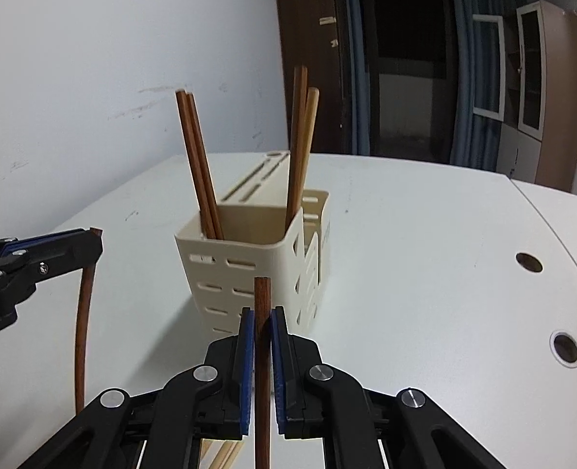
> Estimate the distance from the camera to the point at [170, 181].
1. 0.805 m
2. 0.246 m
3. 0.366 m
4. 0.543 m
1.
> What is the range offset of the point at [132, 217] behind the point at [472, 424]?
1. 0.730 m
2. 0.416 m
2.
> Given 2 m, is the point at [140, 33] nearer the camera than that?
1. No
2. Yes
2.
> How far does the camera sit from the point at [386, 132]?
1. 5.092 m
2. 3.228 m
2.
